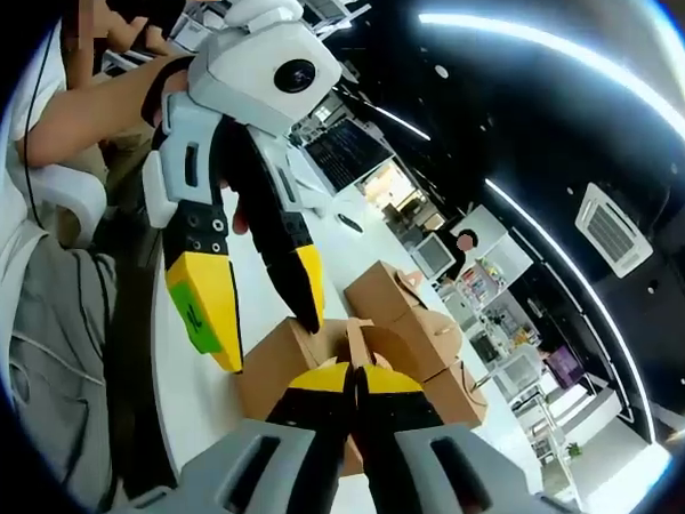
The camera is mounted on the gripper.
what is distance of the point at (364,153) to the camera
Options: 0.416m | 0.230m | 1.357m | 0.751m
0.751m
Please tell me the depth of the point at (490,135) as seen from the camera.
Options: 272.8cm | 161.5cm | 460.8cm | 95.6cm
272.8cm
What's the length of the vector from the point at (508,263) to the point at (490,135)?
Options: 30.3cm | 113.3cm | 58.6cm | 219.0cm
219.0cm
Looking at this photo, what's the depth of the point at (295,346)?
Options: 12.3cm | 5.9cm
12.3cm
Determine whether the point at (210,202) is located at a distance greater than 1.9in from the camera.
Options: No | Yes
Yes
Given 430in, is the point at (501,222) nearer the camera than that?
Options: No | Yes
Yes
